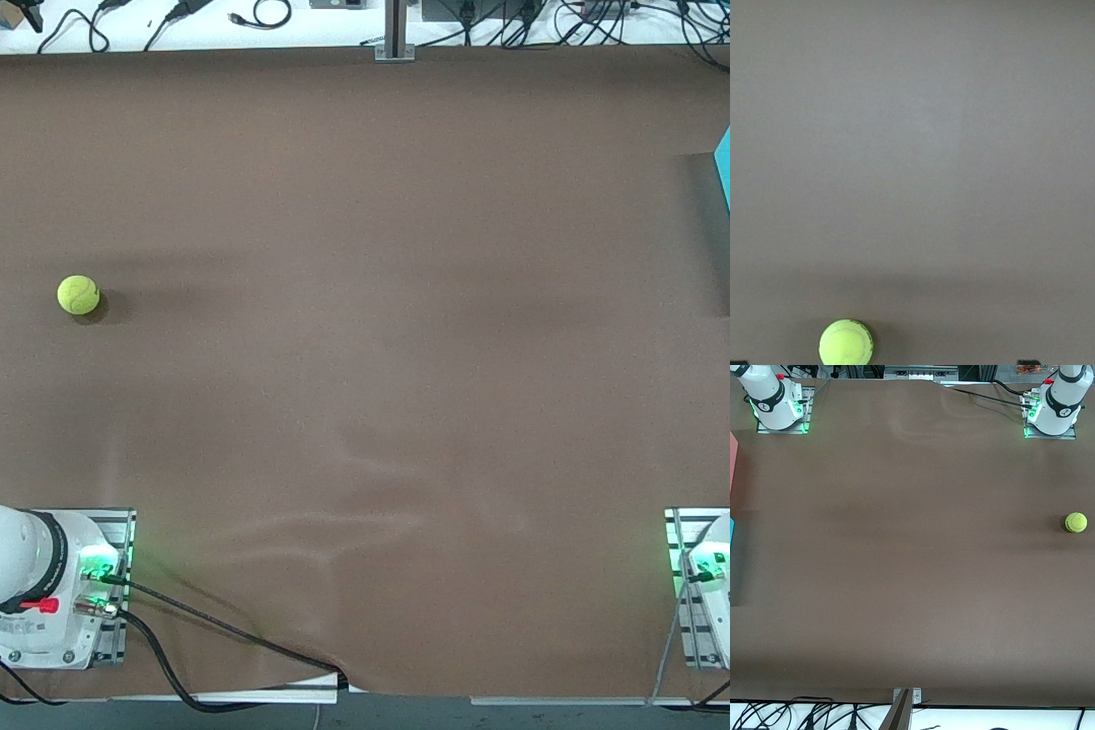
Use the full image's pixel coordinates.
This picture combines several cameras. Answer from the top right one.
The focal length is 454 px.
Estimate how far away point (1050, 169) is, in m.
0.586
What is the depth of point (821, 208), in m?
0.590
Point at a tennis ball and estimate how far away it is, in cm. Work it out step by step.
Location: (848, 348)
Endpoints: (818, 348), (873, 348)
Span in the image = 873 − 818 = 55 px
True span ≈ 6.7 cm
Depth = focal length × true span ÷ span in the image = 454 × 6.7 ÷ 55 = 55.3 cm
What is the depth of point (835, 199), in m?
0.589
